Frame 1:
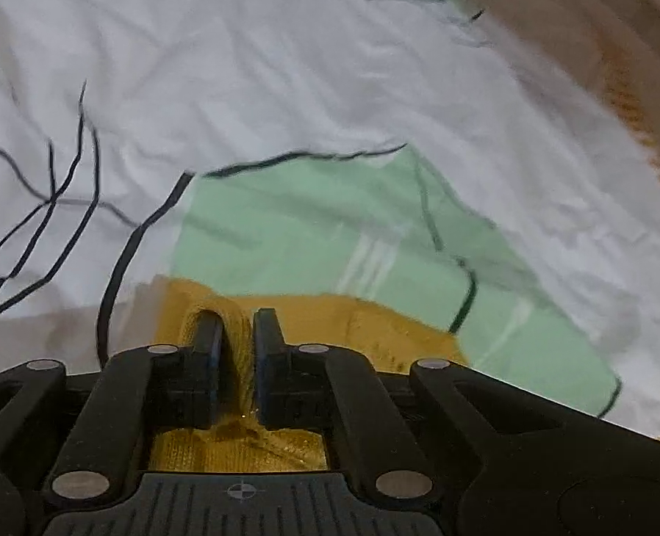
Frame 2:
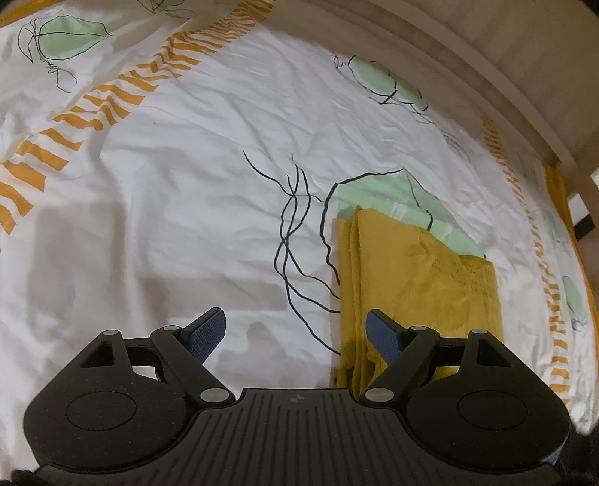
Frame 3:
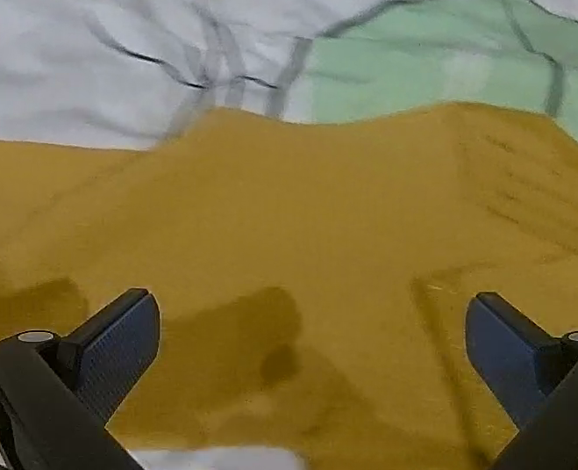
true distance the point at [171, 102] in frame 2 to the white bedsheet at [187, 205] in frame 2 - 0.168 metres.
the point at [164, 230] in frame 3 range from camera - 0.227 metres.
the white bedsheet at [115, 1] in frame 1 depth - 0.250 metres.
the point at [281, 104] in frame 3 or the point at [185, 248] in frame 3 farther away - The point at [281, 104] in frame 3.
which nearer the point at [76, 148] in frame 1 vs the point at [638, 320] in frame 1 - The point at [76, 148] in frame 1.
